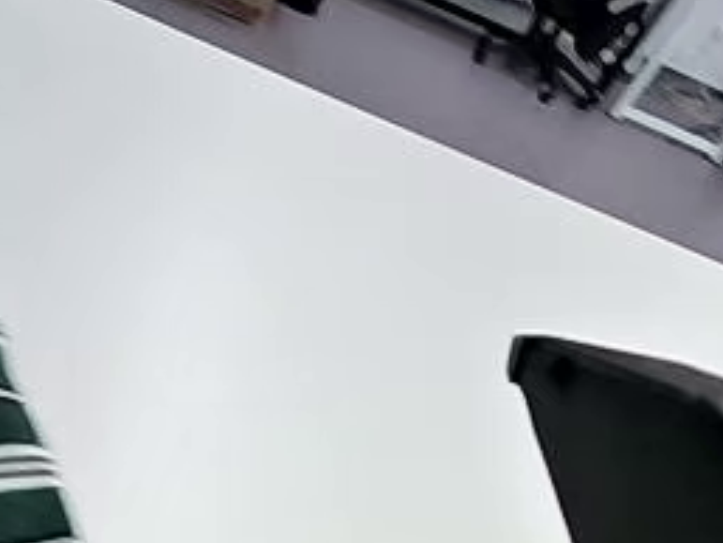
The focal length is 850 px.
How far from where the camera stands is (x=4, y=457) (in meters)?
0.206

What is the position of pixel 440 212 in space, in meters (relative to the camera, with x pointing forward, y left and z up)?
(0.474, -0.040, 0.032)

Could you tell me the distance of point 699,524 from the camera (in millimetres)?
74

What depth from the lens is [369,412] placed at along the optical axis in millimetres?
312

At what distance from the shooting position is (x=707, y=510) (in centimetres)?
7.3

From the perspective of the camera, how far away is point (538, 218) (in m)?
0.539

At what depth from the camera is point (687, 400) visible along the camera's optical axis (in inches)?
3.05

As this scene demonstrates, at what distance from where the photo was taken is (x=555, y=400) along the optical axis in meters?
0.099

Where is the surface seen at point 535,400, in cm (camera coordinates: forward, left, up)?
(10.3, -1.9, -1.5)

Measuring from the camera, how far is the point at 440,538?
28.0 centimetres

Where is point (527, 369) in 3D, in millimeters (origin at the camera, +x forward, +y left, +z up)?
(105, -19, -12)

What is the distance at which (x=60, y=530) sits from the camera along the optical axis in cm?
20.2
